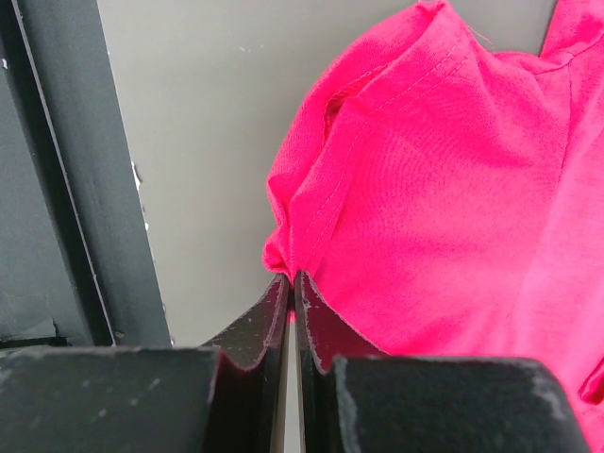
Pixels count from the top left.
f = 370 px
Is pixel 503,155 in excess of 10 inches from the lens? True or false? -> false
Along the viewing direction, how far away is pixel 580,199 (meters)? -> About 0.181 meters from the camera.
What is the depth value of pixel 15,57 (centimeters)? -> About 15.1 centimeters from the camera.
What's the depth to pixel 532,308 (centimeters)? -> Somewhere near 20.2 centimeters.
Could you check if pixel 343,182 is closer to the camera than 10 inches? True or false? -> true
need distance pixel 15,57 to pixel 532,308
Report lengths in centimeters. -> I get 27.6 centimeters.
